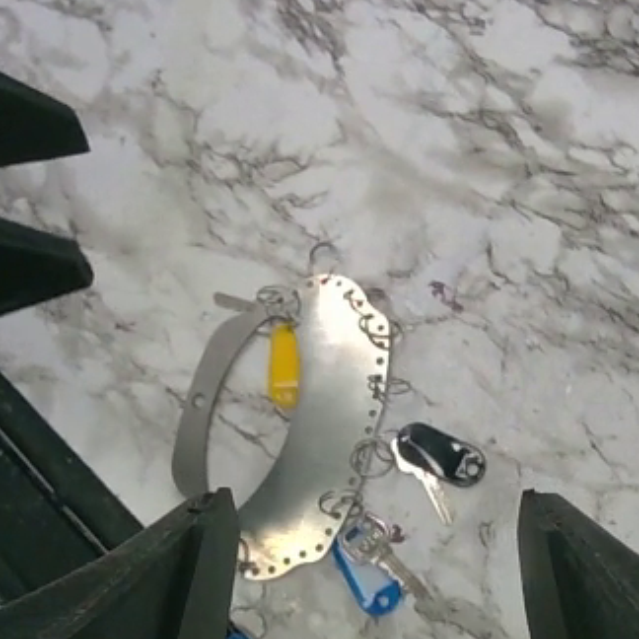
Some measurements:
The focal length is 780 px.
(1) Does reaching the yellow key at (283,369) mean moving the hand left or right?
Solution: left
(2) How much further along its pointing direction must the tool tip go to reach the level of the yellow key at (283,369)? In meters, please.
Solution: approximately 0.219 m
